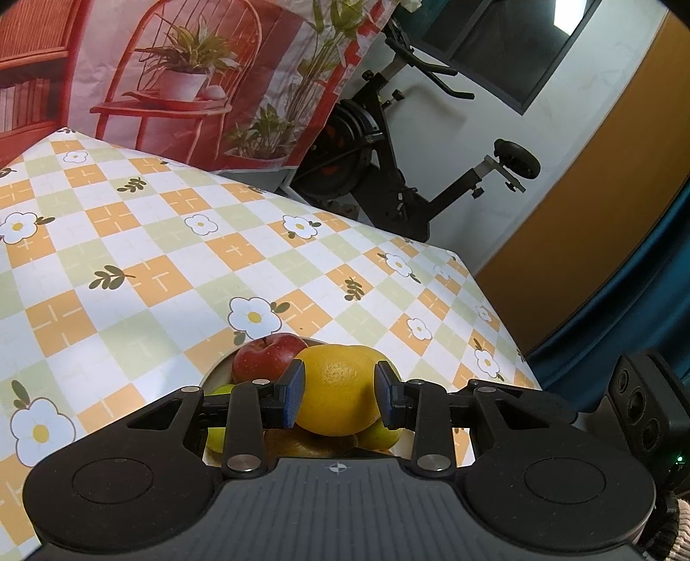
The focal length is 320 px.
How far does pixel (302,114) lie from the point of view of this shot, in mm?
about 1115 mm
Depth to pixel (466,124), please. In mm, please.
about 1282 mm
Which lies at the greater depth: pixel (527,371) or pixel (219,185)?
pixel (527,371)
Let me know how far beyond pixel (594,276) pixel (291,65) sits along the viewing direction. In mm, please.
about 146 mm
